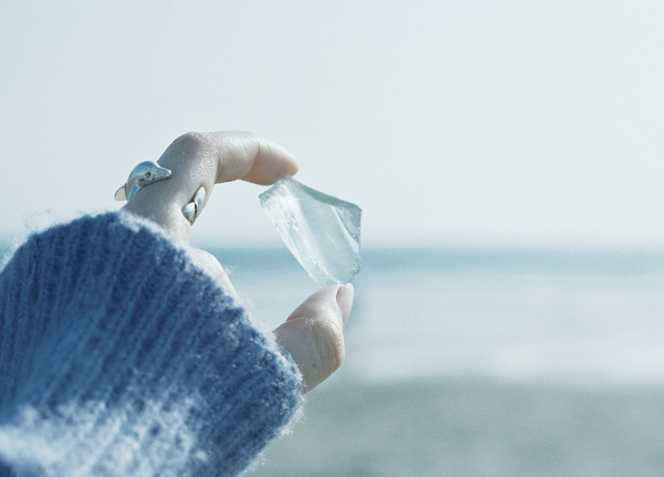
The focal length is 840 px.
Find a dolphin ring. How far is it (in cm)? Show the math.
Location: (152, 177)
Edges: (129, 176), (202, 205)
Size in the image = sqrt((202 - 129)**2 + (205 - 176)**2) = 79 px
Actual size ~ 2.6 cm
Distance from the camera = focal length * actual size / size in the image = 840 * 2.6 / 79 = 27.6 cm
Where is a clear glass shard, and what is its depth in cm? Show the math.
Location: (317, 229)
Edges: (274, 184), (355, 274)
Size in the image = sqrt((355 - 274)**2 + (274 - 184)**2) = 121 px
Actual size ~ 4.9 cm
Distance from the camera = focal length * actual size / size in the image = 840 * 4.9 / 121 = 34.0 cm
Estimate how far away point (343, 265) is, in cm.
34.1
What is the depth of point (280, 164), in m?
0.33
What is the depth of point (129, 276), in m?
0.23
